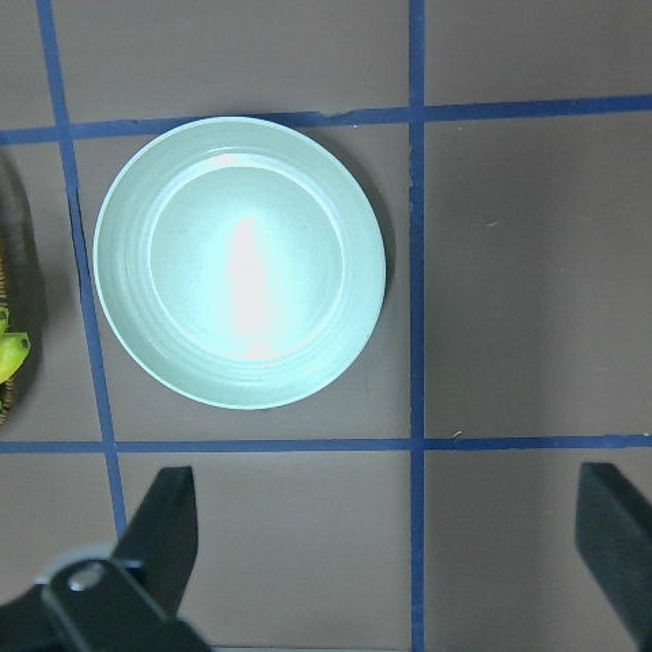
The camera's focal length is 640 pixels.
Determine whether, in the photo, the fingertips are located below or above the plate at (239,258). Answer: below
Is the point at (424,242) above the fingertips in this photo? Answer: yes
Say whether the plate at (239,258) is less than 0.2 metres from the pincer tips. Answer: no
